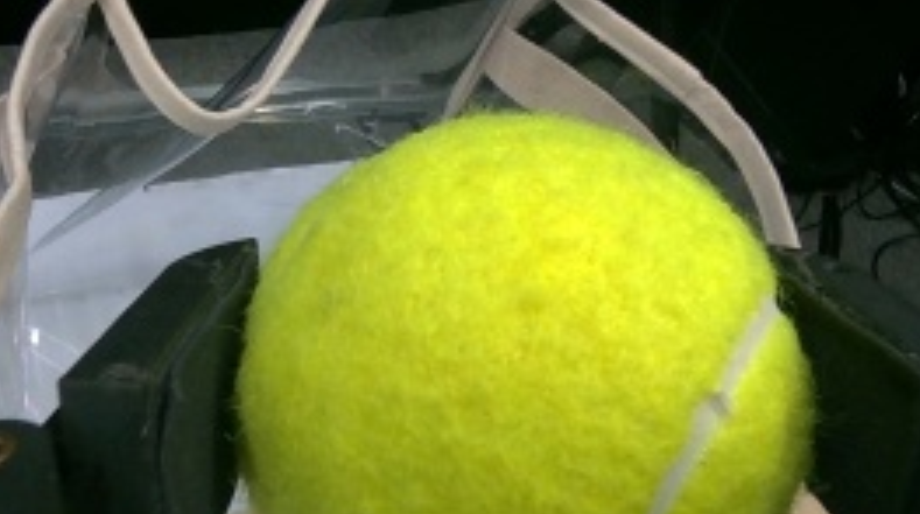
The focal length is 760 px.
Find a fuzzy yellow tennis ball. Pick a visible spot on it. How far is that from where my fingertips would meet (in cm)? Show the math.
Where the fingertips would meet: at (503, 291), depth: about 11.2 cm
Fuzzy yellow tennis ball: at (526, 396), depth: about 6.6 cm
Ahead = object depth - fingertip depth = 6.6 - 11.2 = -4.6 cm
Right of the fingertips: about -0.2 cm
Down from the fingertips: about 0.7 cm
Total distance = sqrt(ahead^2 + right^2 + down^2) = sqrt((-4.6)^2 + (-0.2)^2 + 0.7^2) = 4.7 cm
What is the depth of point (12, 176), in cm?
17.5
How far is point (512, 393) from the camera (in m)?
0.07
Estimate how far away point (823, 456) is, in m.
0.08
